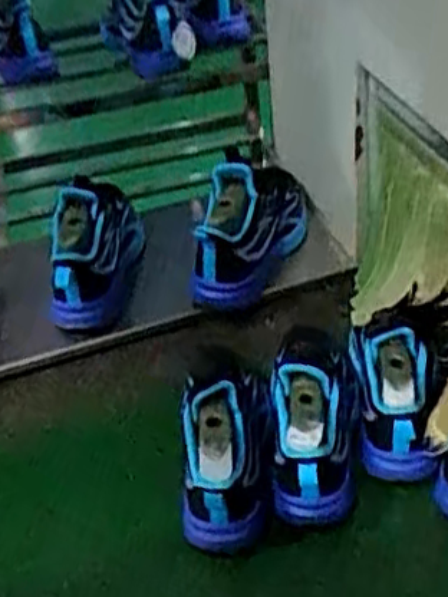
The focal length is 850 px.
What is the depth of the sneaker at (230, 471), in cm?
81.8
